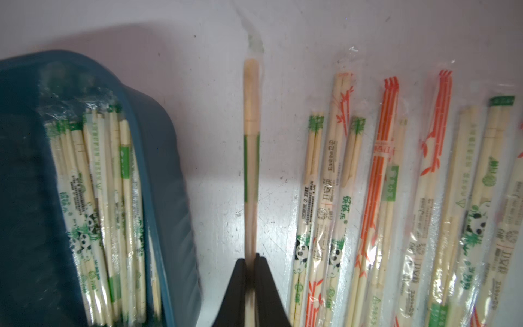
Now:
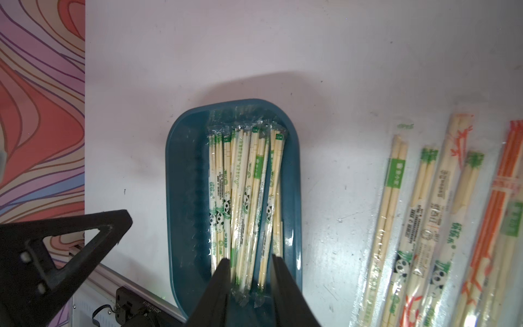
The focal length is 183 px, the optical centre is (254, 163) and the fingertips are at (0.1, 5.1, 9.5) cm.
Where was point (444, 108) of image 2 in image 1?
[328, 66]
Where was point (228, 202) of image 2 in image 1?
[92, 216]
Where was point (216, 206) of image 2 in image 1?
[76, 225]
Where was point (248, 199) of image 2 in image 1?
[118, 209]
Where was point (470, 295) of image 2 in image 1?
[361, 267]
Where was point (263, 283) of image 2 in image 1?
[159, 310]
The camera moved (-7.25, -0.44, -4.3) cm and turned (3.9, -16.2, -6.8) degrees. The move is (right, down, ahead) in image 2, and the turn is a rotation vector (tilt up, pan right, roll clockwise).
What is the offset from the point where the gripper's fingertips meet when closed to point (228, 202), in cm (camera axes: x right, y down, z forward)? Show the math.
In image 1: (92, 216)
Lens distortion: small
With the camera's turn undone = (92, 216) rotated by (-3.9, 16.2, 6.8) degrees = (161, 205)
Parallax in x = 161 − 228 = -67 px
Pixels from centre = 161 − 254 = -93 px
Depth = (focal length × move right − pixels from centre × move ahead) ÷ parallax = (183 × (-7.25) − (-93) × (-4.3)) ÷ (-67) = (-1326.75 − 399.9) ÷ (-67) = -1726.65 ÷ (-67) = 25.8 cm
Right of the camera ≈ -3.6 cm
Down from the camera ≈ 5.1 cm
From the fingertips = (right, down, depth) − fingertips = (-3.6, 5.1, 25.8) − (0.1, 5.1, 9.5) = (-3.7, 0.0, 16.3) cm
Between the fingers? no
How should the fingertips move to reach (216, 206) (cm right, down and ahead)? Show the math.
In image 1: (76, 225)
Lens distortion: small
With the camera's turn undone = (76, 225) rotated by (-3.9, 16.2, 6.8) degrees = (149, 210)
Parallax in x = 149 − 216 = -67 px
Pixels from centre = 149 − 254 = -105 px
Depth = (focal length × move right − pixels from centre × move ahead) ÷ parallax = (183 × (-7.25) − (-105) × (-4.3)) ÷ (-67) = (-1326.75 − 451.5) ÷ (-67) = -1778.25 ÷ (-67) = 26.5 cm
Right of the camera ≈ -5.5 cm
Down from the camera ≈ 5.8 cm
From the fingertips = (right, down, depth) − fingertips = (-5.5, 5.8, 26.5) − (0.1, 5.1, 9.5) = (-5.6, 0.7, 17.0) cm
Between the fingers? no
